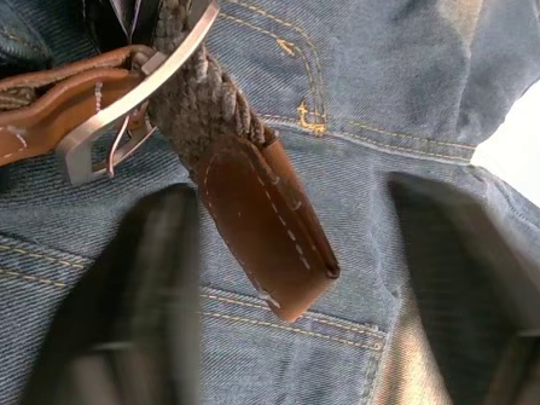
the silver buckle at [155, 64] z distance from camera: 0.093 meters
camera depth of the spot at pixel [465, 207]: 0.080 meters
measured depth of the spot at pixel [358, 403]: 0.235 meters
range to the spot at pixel [64, 109]: 0.082 meters
distance camera to the spot at pixel [406, 110]: 0.242 meters
